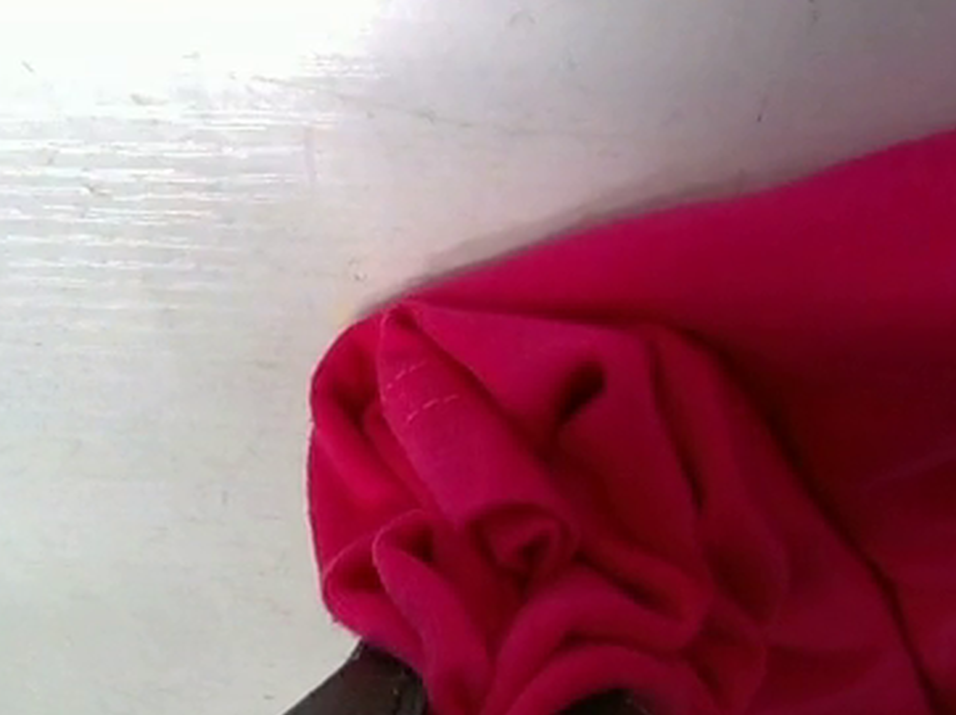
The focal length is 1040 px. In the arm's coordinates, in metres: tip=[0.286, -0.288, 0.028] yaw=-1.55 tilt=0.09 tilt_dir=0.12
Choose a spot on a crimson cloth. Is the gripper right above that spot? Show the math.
Crimson cloth: at (952, 470)
Going straight down, the gripper lands at: (510, 509)
Offset right in the image ≈ 0.060 m
Offset up in the image ≈ 0.022 m
Image right, in the arm's axes = (cos(yaw), sin(yaw)) = (cos(-1.55), sin(-1.55)) = (0.021, -1.000)
Image up, in the arm's axes = (-sin(yaw), cos(yaw)) = (1.000, 0.021)
Move = offset right × image right + offset up × image up = 0.060 × (0.021, -1.000) + 0.022 × (1.000, 0.021) = (0.023, -0.060) m
Target = tip + move = (0.286, -0.288) + (0.023, -0.060) = (0.309, -0.348) m
Length of the move = √(0.023² + (-0.060)²) = 0.064 m
Lined up (within 0.02 m)? 0.064 ≥ 0.02, so no
